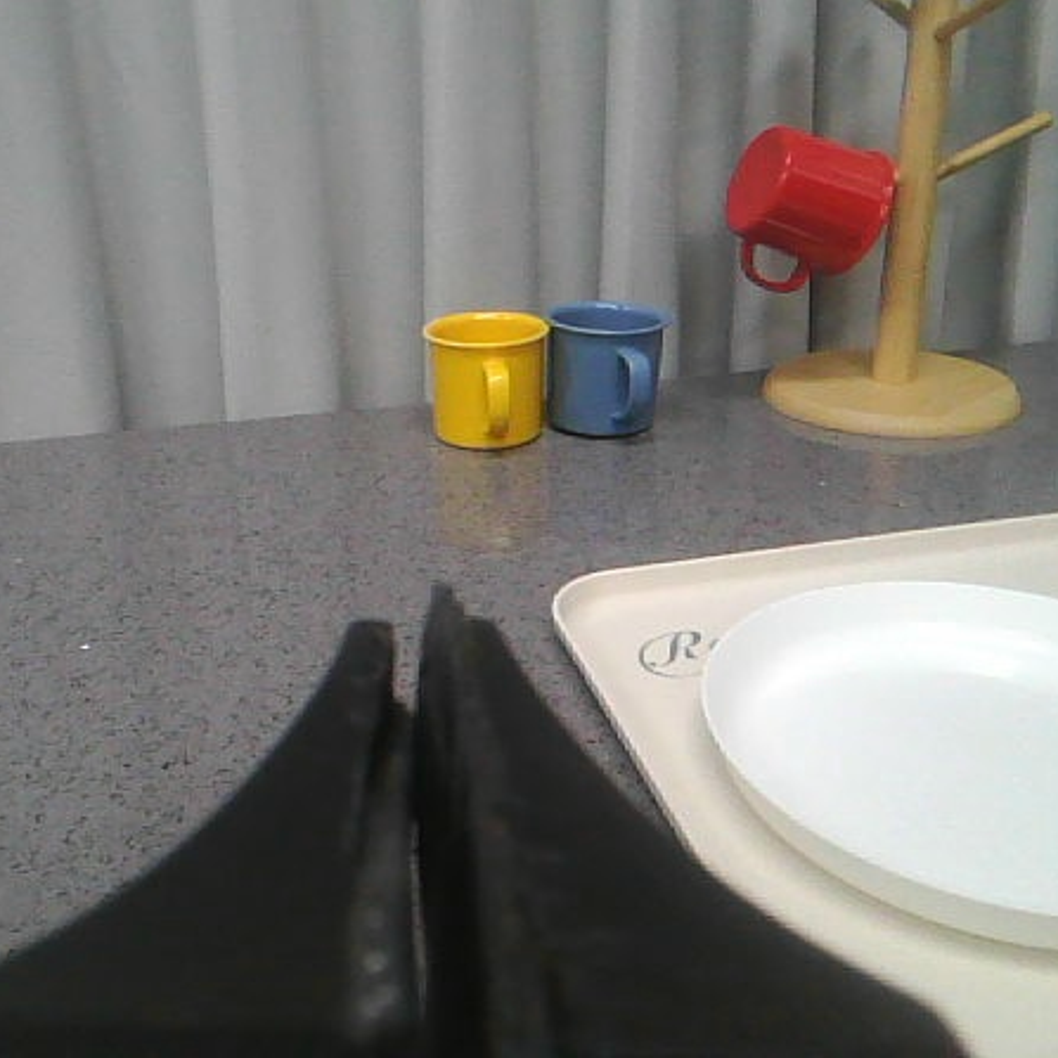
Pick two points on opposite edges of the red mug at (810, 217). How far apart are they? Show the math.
Real size ≈ 9.2 cm
Edges: (727, 193), (877, 236)
Size in pixels = sqrt((877 - 727)^2 + (236 - 193)^2) = 156 px
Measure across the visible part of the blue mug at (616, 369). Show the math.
Real size ≈ 6.6 cm
Edges: (550, 369), (659, 369)
Size in pixels = 659 - 550 = 109 px
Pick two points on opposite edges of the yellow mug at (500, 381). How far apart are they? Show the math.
Real size ≈ 6.5 cm
Edges: (434, 381), (543, 381)
Size in pixels = 543 - 434 = 109 px
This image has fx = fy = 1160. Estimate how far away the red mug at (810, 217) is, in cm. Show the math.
Distance from the camera = focal length * real size / size in pixels = 1160 * 9.2 / 156 = 68.4 cm
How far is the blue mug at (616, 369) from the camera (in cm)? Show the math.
Distance from the camera = focal length * real size / size in pixels = 1160 * 6.6 / 109 = 70.2 cm
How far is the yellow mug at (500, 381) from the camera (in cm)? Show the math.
Distance from the camera = focal length * real size / size in pixels = 1160 * 6.5 / 109 = 69.2 cm
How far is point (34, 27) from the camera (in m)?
0.667
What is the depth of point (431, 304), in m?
0.764
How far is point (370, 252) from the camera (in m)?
0.758
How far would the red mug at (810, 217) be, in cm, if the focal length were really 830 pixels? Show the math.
Distance from the camera = focal length * real size / size in pixels = 830 * 9.2 / 156 = 48.9 cm
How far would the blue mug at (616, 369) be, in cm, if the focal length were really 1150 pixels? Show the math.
Distance from the camera = focal length * real size / size in pixels = 1150 * 6.6 / 109 = 69.6 cm
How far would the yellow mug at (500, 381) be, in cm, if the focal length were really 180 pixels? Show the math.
Distance from the camera = focal length * real size / size in pixels = 180 * 6.5 / 109 = 10.7 cm
